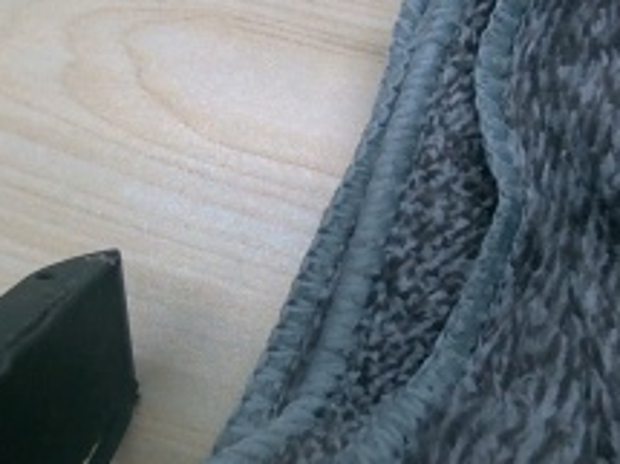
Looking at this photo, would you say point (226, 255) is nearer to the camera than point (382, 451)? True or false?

False

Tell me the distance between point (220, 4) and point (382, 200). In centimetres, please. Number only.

7.3

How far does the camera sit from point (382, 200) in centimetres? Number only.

7.8

